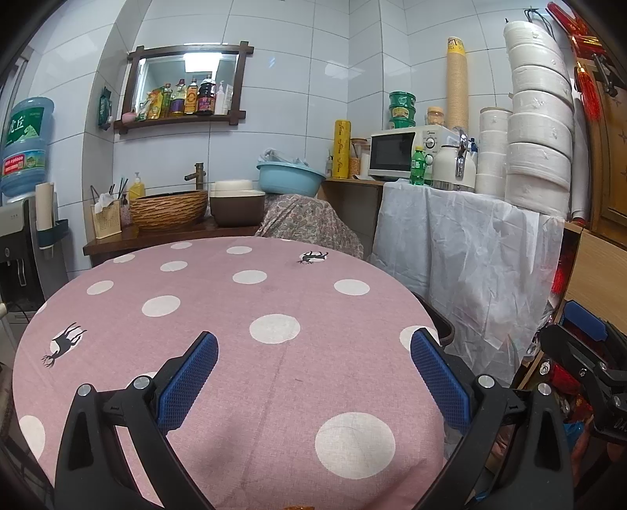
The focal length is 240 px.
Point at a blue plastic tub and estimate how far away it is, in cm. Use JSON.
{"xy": [290, 178], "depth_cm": 103.8}
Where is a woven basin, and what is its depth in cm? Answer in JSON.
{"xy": [169, 209], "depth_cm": 80.5}
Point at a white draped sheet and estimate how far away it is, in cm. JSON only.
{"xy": [470, 251], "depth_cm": 60.2}
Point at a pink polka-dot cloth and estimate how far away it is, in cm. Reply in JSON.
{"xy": [224, 353], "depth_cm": 25.6}
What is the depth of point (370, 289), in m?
0.45
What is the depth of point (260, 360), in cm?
25.4
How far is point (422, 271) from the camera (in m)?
0.80
